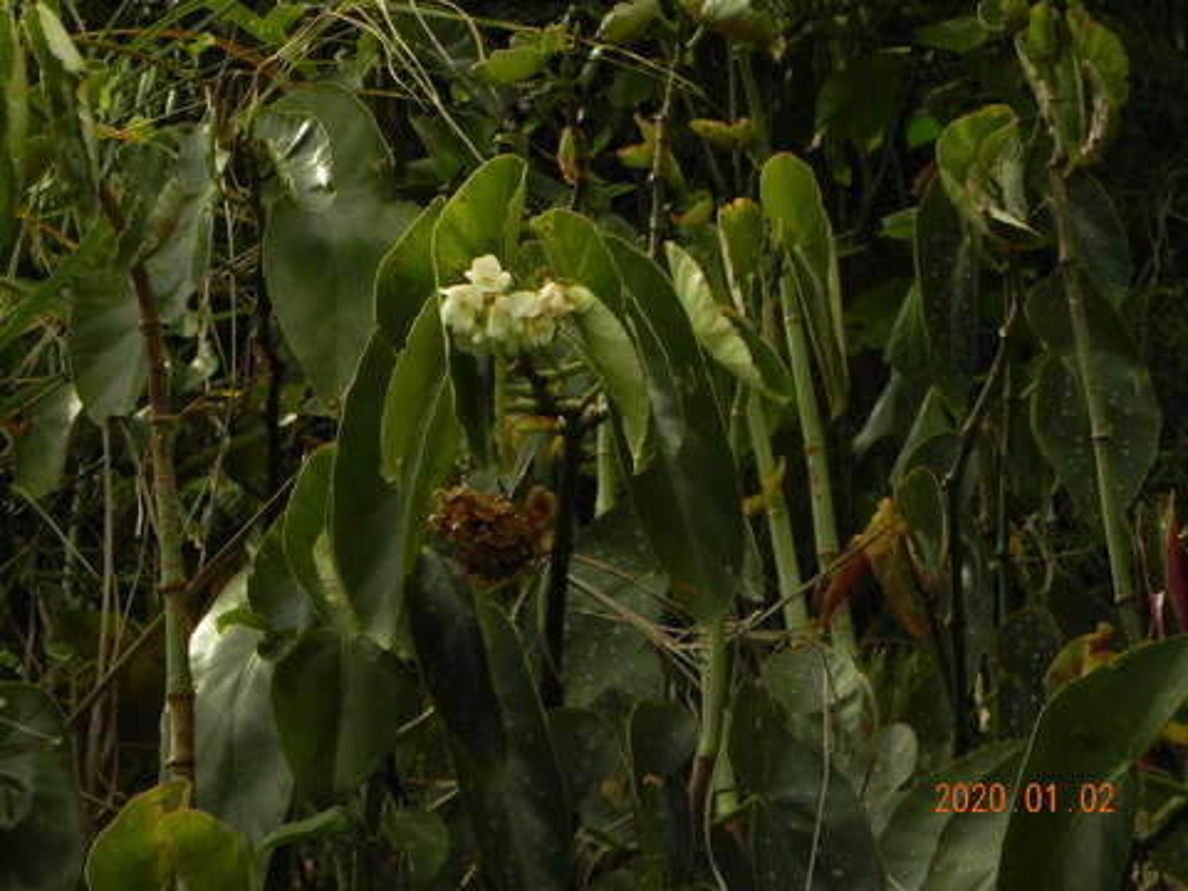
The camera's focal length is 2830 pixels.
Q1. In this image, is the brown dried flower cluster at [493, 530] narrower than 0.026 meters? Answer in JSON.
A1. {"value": false}

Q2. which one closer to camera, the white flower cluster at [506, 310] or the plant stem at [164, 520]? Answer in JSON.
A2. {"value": "white flower cluster"}

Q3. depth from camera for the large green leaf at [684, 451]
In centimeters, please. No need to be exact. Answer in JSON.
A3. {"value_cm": 129}

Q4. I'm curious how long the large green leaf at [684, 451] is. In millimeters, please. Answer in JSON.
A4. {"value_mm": 167}

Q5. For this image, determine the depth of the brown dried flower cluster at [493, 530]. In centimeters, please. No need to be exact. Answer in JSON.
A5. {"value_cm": 138}

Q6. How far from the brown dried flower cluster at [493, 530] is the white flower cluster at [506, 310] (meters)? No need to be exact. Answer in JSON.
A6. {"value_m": 0.21}

